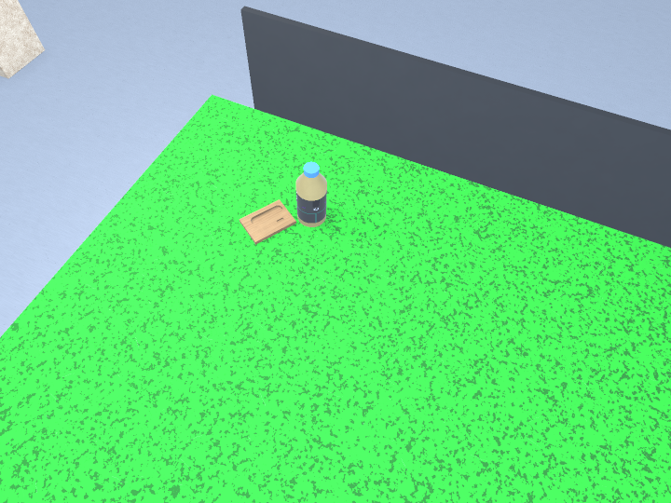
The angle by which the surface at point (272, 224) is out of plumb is 89°.
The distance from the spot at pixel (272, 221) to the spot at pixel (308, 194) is 127 mm.
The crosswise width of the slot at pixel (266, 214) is 22 mm.
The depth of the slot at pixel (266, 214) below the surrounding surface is 6 mm.
